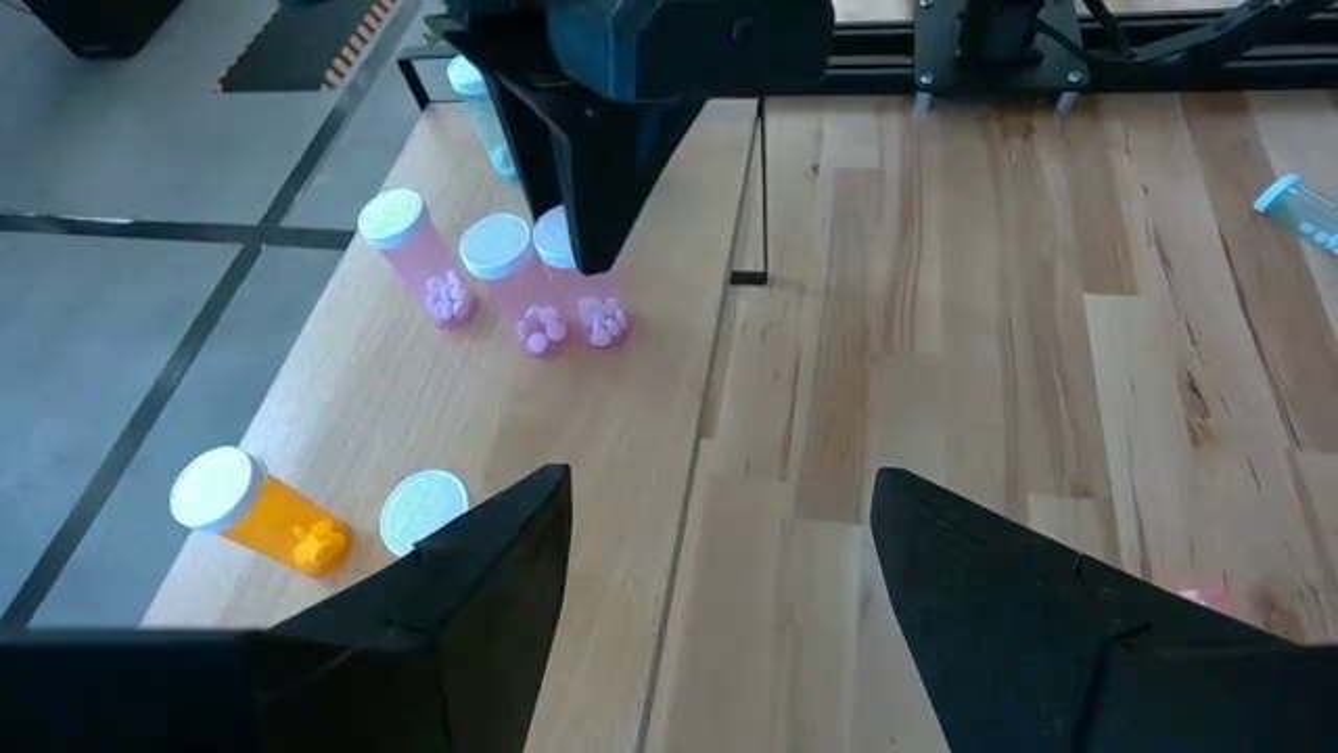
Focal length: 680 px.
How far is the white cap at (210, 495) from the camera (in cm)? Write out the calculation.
Physical size ≈ 2.7 cm
Endpoints: (183, 523), (249, 456)
Size in pixels = √((249 - 183)² + (523 - 456)²) = 94 px
Depth = focal length · physical size / size in pixels = 680 · 2.7 / 94 = 19.5 cm
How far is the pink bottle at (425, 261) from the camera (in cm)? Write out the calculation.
Physical size ≈ 6.3 cm
Endpoints: (377, 197), (468, 318)
Size in pixels = √((468 - 377)² + (318 - 197)²) = 151 px
Depth = focal length · physical size / size in pixels = 680 · 6.3 / 151 = 28.4 cm
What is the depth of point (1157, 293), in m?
0.426
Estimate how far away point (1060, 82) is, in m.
0.507
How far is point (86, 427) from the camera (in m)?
1.652
